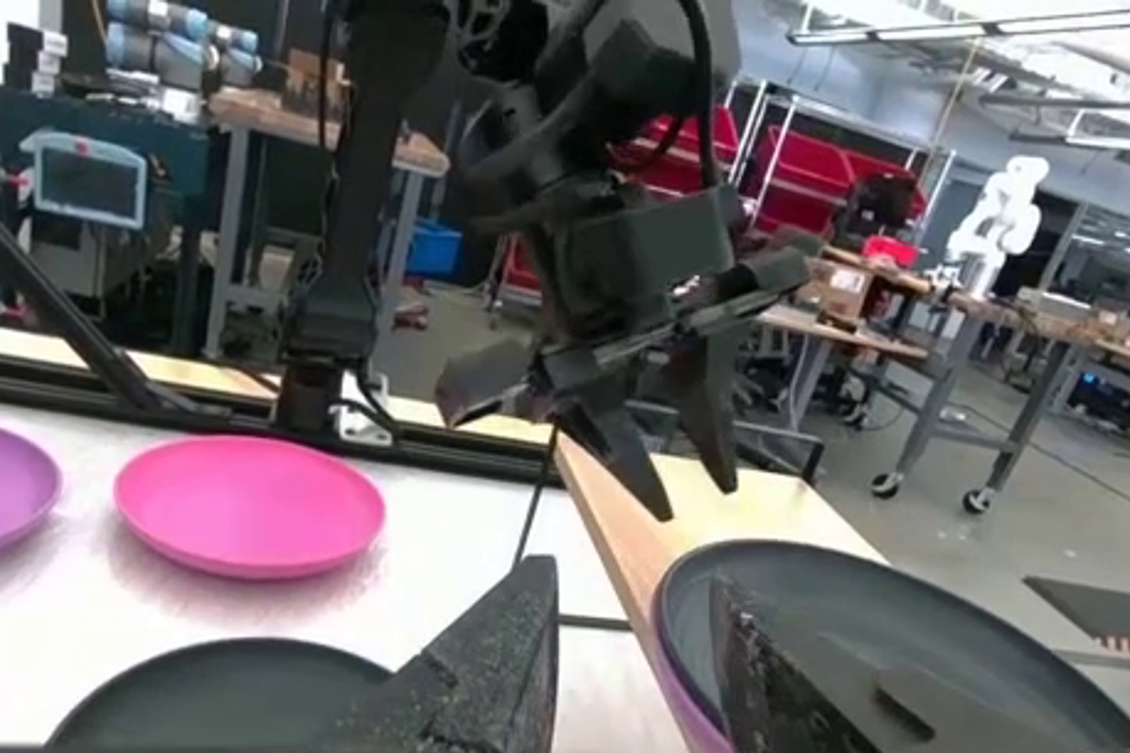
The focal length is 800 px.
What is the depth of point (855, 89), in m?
4.898
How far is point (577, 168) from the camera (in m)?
0.345
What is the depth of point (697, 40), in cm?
29.7
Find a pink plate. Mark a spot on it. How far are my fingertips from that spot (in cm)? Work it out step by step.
Where the fingertips would meet: pixel (620, 583), depth ≈ 10.9 cm
Pink plate: pixel (254, 508), depth ≈ 60.3 cm
Ahead = object depth − fingertip depth = 60.3 − 10.9 = 49.4 cm
Right of the fingertips ≈ -22.9 cm
Down from the fingertips ≈ 2.7 cm
Total distance = √(ahead² + right² + down²) = √(49.4² + (-22.9)² + 2.7²) = 54.5 cm
